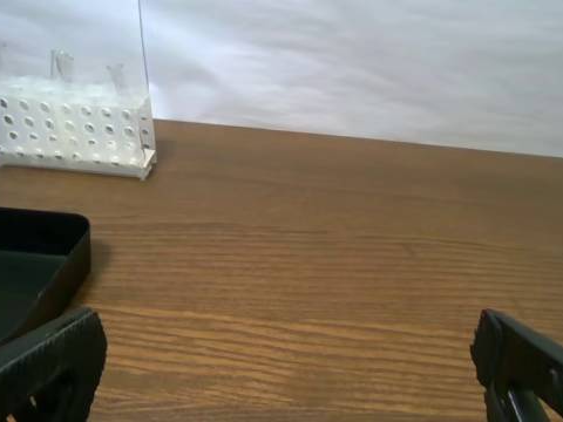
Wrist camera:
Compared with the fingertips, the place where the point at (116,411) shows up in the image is lower.
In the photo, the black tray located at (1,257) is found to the left of the gripper.
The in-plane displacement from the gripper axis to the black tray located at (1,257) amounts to 253 millimeters to the left and 116 millimeters down.
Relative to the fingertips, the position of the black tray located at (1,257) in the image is higher.
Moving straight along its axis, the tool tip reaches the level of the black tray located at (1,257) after 197 millimeters.
